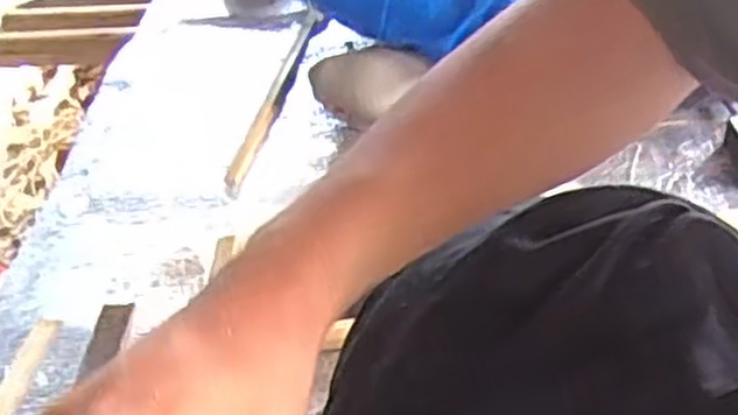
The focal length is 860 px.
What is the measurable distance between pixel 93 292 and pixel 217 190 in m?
0.15

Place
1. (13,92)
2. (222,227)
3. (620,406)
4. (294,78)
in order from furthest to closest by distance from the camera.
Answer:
(13,92) → (294,78) → (222,227) → (620,406)

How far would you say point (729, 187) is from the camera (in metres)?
0.77

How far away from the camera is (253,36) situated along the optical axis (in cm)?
110.1

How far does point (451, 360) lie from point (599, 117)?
127 millimetres

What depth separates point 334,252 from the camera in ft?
1.06

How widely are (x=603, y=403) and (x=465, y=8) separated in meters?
0.50

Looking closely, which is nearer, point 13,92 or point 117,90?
point 117,90

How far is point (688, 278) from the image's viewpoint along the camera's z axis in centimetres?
39.0

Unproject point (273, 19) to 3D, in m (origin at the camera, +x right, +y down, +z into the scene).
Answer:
(-0.122, -0.245, 1.120)

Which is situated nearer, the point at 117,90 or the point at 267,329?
the point at 267,329

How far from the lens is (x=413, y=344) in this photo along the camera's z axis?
0.39 metres

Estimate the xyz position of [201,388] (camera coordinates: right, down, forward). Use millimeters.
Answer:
(-54, 59, 289)

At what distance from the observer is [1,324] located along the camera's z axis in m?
0.73

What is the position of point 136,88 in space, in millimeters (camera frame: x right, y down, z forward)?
(-263, -138, 1008)

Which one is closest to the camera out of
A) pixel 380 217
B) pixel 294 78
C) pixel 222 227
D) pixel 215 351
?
pixel 215 351

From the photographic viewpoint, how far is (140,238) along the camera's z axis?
792 mm

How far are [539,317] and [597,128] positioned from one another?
0.09 metres

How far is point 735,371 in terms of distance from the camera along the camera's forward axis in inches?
14.05

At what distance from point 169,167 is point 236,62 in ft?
0.77

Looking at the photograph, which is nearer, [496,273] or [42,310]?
[496,273]

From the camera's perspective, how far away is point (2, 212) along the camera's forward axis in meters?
1.62

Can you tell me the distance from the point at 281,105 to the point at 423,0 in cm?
21.6
